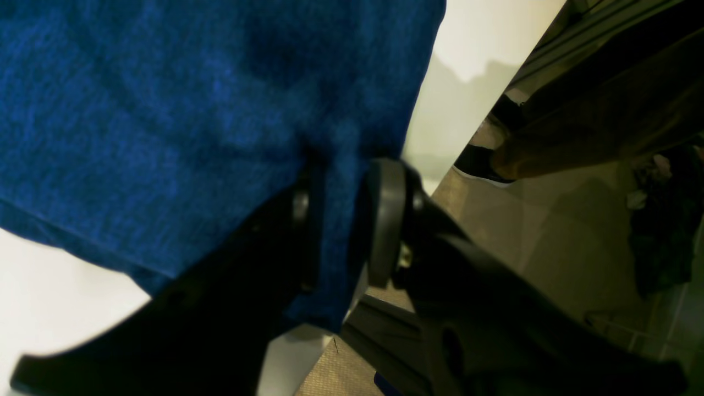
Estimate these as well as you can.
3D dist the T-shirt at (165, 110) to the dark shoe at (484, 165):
115.8 centimetres.
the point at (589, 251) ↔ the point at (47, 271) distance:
175.2 centimetres.
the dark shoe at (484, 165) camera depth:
112.9 centimetres.
